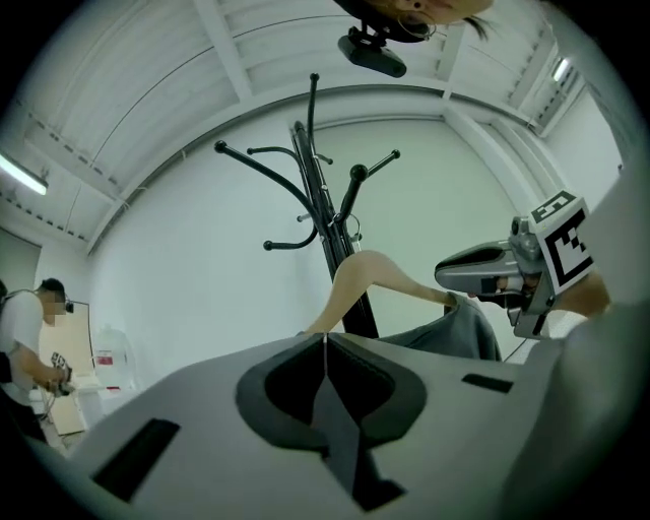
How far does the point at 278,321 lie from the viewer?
0.52m

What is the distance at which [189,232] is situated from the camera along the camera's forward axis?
0.70m

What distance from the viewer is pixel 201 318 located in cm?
55.9

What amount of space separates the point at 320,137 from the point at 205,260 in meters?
1.21

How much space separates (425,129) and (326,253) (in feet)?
5.57

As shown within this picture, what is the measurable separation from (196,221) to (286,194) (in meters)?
0.57

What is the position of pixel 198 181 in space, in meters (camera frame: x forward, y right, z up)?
(0.814, -0.886, 0.540)

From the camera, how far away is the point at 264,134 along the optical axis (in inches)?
33.85

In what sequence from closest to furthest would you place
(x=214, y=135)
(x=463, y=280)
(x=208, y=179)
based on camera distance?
(x=463, y=280), (x=208, y=179), (x=214, y=135)

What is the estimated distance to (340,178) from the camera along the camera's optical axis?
91.4cm

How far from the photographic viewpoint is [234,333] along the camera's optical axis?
0.53m

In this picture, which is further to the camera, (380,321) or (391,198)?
(391,198)

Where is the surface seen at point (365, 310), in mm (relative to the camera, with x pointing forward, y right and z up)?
(234, 63, -83)

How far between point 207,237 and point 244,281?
1.167ft

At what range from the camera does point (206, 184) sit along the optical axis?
789 millimetres

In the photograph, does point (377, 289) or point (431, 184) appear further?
point (431, 184)

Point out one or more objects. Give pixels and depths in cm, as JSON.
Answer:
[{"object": "coat rack", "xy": [325, 212], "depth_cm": 26.9}]

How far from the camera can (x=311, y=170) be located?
30.8 centimetres
